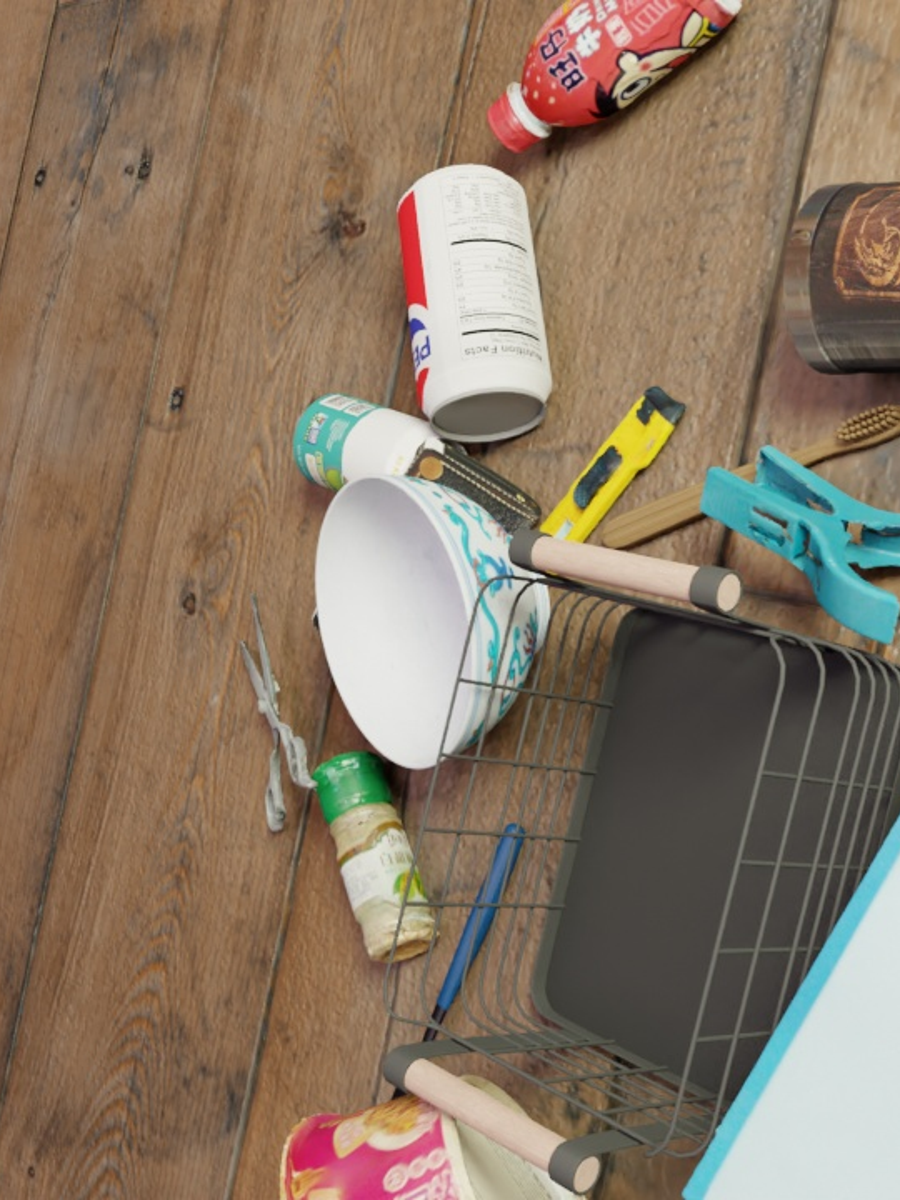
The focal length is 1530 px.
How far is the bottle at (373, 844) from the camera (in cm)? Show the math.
Opposite edges: (337, 754), (408, 960)
True size across the line of sight: about 11.6 cm
Apparent size = sqrt((408 - 337)^2 + (960 - 754)^2) = 218 px
Depth = focal length * true size / apparent size = 1530 * 11.6 / 218 = 81.4 cm
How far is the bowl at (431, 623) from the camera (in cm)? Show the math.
Opposite edges: (424, 480), (424, 769)
True size across the line of sight: about 14.3 cm
Apparent size = 769 - 480 = 289 px
Depth = focal length * true size / apparent size = 1530 * 14.3 / 289 = 75.7 cm
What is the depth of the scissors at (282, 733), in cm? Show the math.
Opposite edges: (249, 600), (283, 828)
True size across the line of sight: about 13.3 cm
Apparent size = sqrt((283 - 249)^2 + (828 - 600)^2) = 231 px
Depth = focal length * true size / apparent size = 1530 * 13.3 / 231 = 88.1 cm
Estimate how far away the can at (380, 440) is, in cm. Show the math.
Opposite edges: (295, 464), (442, 439)
True size across the line of sight: about 8.3 cm
Apparent size = sqrt((442 - 295)^2 + (464 - 439)^2) = 149 px
Depth = focal length * true size / apparent size = 1530 * 8.3 / 149 = 85.2 cm
